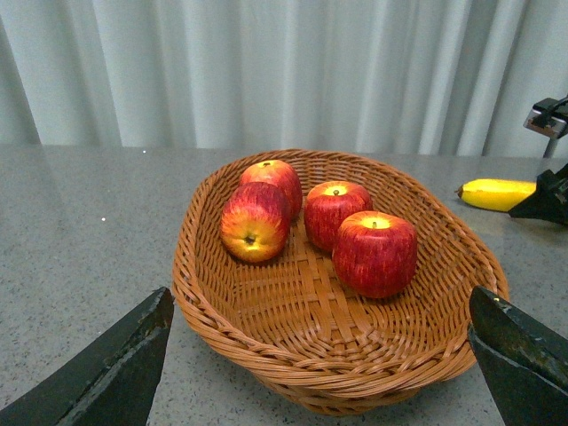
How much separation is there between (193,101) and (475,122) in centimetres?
51.7

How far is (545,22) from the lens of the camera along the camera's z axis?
0.574 metres

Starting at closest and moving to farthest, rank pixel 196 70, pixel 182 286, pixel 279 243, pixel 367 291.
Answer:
1. pixel 182 286
2. pixel 367 291
3. pixel 279 243
4. pixel 196 70

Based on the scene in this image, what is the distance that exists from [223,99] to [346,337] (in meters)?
0.512

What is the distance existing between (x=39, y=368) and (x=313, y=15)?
1.946ft

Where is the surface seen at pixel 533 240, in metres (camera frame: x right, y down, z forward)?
(0.295, 0.026, 0.414)

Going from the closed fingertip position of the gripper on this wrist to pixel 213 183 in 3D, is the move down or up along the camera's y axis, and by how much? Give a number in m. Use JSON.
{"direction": "up", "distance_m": 0.057}

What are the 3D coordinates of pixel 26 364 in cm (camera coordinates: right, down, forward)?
(-18.6, 10.6, 25.4)

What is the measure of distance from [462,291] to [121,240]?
34.4 cm

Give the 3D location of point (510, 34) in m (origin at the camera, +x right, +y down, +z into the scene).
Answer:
(0.372, -0.302, 0.575)

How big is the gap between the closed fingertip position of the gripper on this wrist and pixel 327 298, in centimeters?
20.9

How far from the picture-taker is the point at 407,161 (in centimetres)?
64.2

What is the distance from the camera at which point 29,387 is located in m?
0.238

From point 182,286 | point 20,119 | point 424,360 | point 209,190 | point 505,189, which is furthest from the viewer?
point 20,119

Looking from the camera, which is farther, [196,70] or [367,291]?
[196,70]

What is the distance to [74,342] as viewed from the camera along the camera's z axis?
27.1 cm

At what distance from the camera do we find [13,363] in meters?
0.254

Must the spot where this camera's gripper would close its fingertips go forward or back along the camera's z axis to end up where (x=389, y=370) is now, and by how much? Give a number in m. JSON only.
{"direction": "forward", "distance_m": 0.072}

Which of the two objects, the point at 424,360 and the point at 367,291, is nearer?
the point at 424,360

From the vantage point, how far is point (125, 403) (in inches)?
2.96

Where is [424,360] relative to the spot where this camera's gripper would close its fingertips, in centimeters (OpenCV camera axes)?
(6.2, 5.0, 7.6)

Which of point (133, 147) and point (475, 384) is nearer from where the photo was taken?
point (475, 384)

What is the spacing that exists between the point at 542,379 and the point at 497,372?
0.045 ft

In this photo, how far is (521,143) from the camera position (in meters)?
0.669

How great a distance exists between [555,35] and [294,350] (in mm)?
668

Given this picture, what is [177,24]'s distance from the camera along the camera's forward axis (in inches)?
23.09

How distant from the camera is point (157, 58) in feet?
2.051
